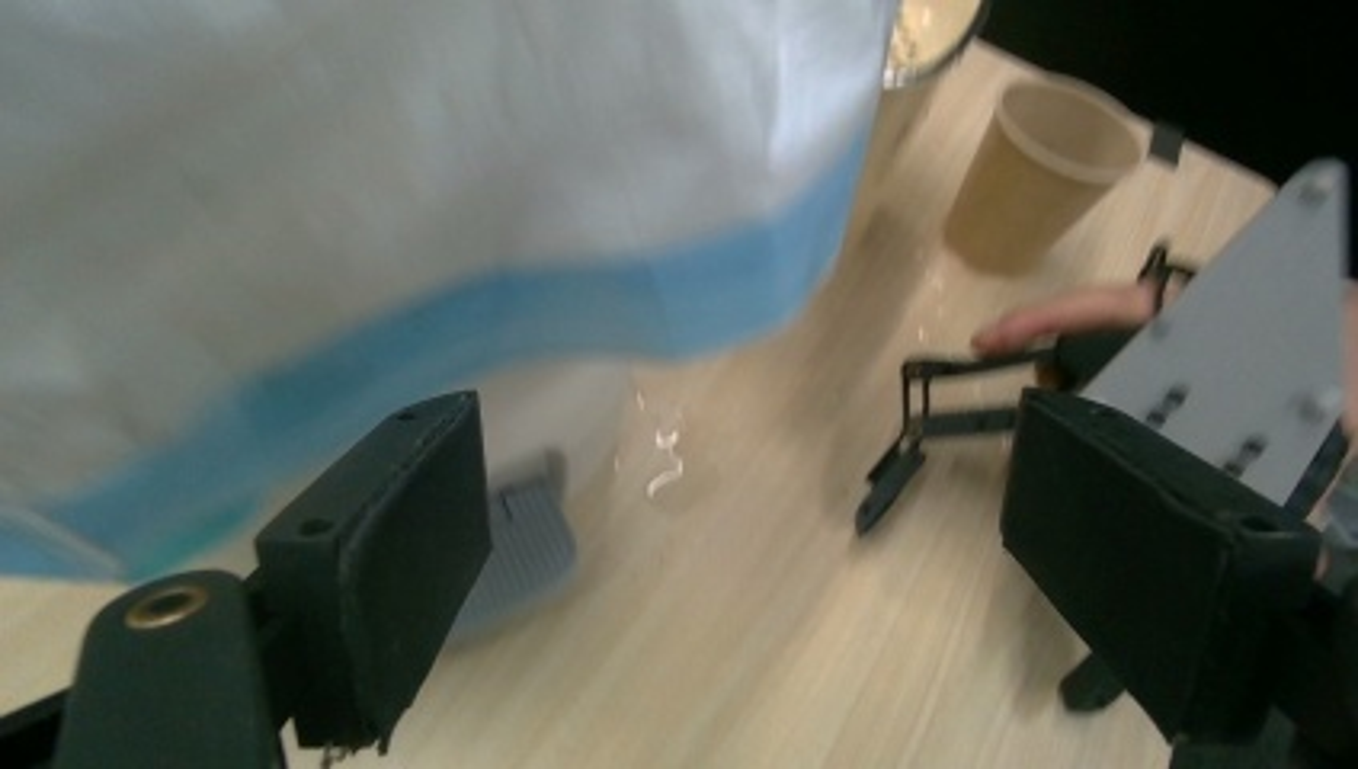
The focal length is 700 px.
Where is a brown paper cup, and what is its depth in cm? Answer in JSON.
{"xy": [1016, 168], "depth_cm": 32.7}
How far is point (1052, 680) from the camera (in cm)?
26.4
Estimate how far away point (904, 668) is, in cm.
25.9
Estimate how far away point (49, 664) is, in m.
0.223
